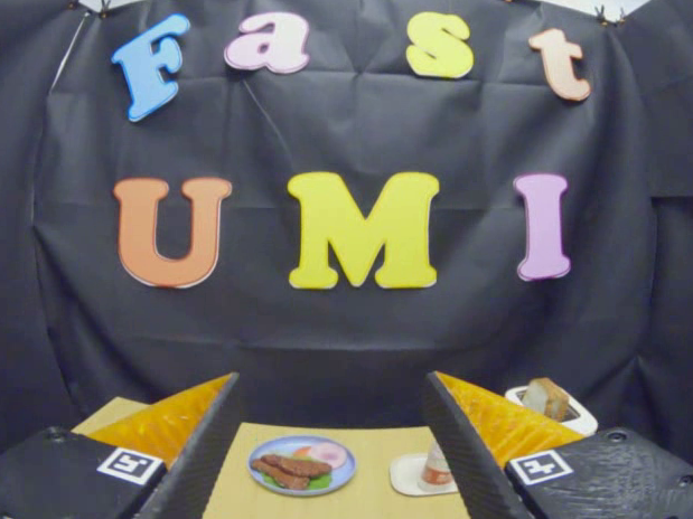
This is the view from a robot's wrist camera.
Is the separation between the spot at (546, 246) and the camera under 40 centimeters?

No

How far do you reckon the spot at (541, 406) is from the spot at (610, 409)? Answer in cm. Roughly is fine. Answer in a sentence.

The segment joining the spot at (541, 406) and the spot at (610, 409) has a length of 57 centimeters.

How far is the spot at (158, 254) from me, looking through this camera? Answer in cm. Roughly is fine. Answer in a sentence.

From the viewpoint of this photo, the spot at (158, 254) is 80 centimeters away.

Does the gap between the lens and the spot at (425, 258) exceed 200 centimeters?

No

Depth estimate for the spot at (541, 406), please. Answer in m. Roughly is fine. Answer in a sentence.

The spot at (541, 406) has a depth from the camera of 0.52 meters.

